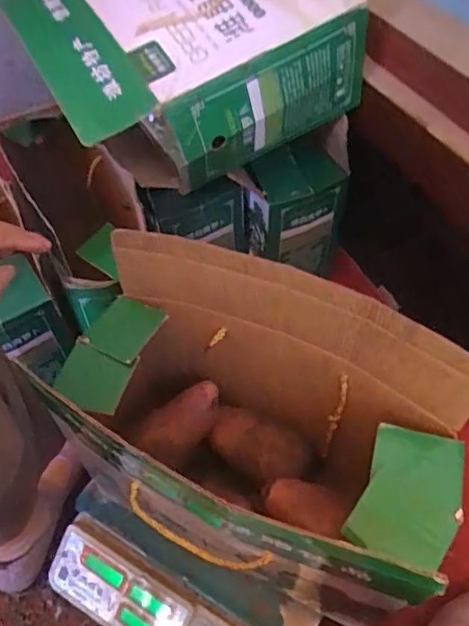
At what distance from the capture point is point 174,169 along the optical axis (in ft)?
2.022

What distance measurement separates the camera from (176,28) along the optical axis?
595 millimetres

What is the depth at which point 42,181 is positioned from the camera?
0.929 meters

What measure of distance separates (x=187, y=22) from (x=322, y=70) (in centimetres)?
16.1

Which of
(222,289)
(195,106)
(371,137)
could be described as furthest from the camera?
(371,137)

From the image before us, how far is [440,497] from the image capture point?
1.456 ft

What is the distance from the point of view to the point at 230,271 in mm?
492

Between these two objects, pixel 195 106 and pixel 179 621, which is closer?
pixel 195 106

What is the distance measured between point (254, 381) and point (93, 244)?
288 millimetres

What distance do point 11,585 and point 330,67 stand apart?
0.733 metres

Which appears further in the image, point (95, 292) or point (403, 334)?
point (95, 292)

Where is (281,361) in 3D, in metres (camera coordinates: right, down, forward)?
(0.048, 0.050, 0.570)

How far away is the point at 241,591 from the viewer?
24.90 inches

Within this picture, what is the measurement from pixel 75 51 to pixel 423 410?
1.625ft

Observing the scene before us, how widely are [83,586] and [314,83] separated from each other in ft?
2.212

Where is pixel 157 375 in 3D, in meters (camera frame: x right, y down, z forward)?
(-0.092, 0.075, 0.653)

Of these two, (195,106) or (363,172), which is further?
(363,172)

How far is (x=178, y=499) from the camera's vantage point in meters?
0.428

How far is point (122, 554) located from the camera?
0.671m

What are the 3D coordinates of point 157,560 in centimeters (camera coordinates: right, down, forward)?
(-9.3, 29.8, 65.9)

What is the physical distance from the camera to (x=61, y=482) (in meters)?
0.740

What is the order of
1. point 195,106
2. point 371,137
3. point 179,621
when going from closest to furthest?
point 195,106 → point 179,621 → point 371,137

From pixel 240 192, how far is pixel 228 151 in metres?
0.129
